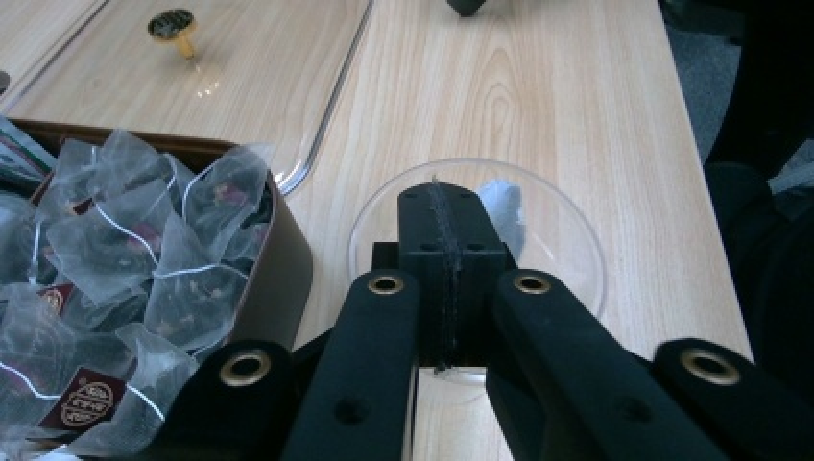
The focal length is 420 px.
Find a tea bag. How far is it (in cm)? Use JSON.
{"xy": [106, 242], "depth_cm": 16.1}
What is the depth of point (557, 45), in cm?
30.0
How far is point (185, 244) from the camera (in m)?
0.154
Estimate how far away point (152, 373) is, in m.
0.142
